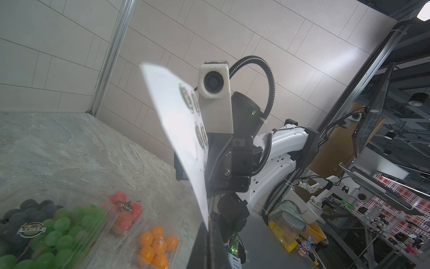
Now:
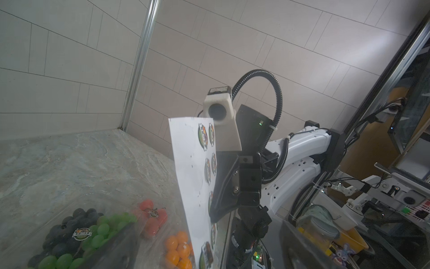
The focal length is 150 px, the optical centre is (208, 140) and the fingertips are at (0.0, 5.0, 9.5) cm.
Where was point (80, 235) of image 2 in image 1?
[30, 231]
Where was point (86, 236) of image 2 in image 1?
[37, 232]
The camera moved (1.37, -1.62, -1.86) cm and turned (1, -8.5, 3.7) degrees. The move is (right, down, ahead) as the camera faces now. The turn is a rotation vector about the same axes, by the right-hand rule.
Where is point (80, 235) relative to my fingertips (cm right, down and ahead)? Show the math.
Match in image 1: (30, 231)
Lens distortion: small
Without the rotation = (30, 231) rotated by (-1, 8.5, -3.7) degrees = (80, 231)
Parallax in y = 231 - 235 = -4 px, too small to triangulate
Depth ≈ 23.9 cm
Right of the camera ≈ -20.4 cm
Down from the camera ≈ 14.1 cm
From the fingertips = (right, down, depth) - fingertips = (-20.4, 14.1, 23.9) - (0.0, 5.0, 9.5) = (-20.4, 9.1, 14.4) cm
Between the fingers? no
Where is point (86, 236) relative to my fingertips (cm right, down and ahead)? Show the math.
Match in image 1: (37, 232)
Lens distortion: small
Without the rotation = (37, 232) rotated by (-1, 8.5, -3.7) degrees = (85, 232)
Parallax in y = 232 - 236 = -4 px, too small to triangulate
Depth ≈ 24.3 cm
Right of the camera ≈ -19.9 cm
Down from the camera ≈ 14.5 cm
From the fingertips = (right, down, depth) - fingertips = (-19.9, 14.5, 24.3) - (0.0, 5.0, 9.5) = (-19.9, 9.5, 14.8) cm
Between the fingers? no
